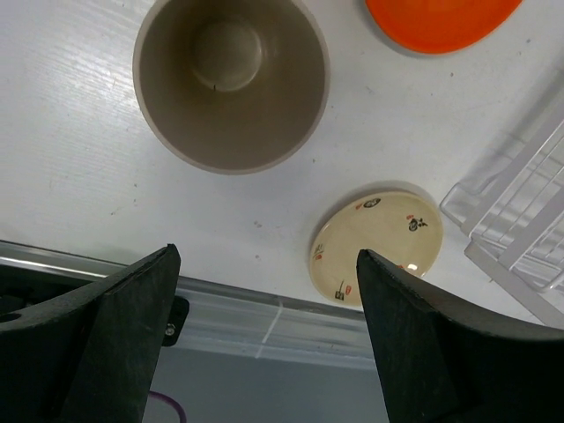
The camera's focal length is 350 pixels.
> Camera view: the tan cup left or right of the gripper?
left
